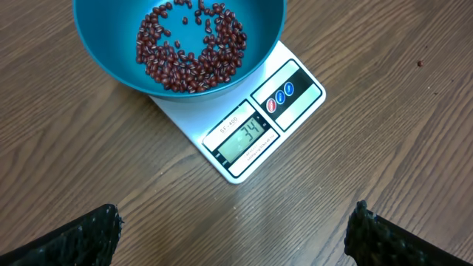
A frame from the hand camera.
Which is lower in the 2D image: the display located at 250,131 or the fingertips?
The fingertips are lower in the 2D image.
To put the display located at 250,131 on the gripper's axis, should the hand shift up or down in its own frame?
Go down.
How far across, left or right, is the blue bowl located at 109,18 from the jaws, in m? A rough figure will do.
It comes to 0.12 metres to the left.
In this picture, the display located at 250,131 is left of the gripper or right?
Easy: right.
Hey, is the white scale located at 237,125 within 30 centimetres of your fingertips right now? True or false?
true
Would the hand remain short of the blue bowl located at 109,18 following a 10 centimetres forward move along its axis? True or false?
true
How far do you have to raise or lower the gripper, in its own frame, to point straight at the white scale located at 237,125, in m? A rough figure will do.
Shift 0.03 metres down.
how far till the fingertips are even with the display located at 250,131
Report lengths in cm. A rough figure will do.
I'd say 16 centimetres.
